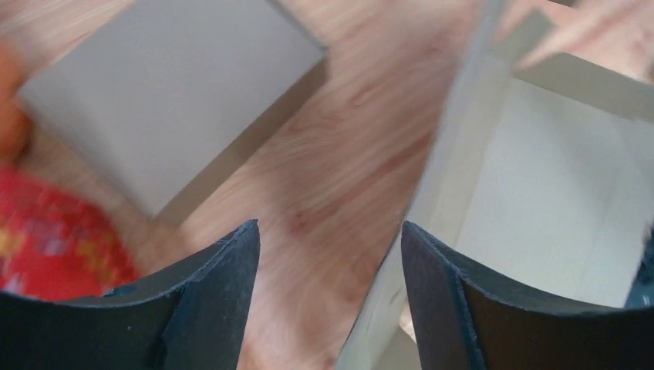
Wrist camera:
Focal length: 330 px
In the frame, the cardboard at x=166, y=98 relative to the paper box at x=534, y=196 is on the left.
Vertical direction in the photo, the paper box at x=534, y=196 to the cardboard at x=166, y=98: up.
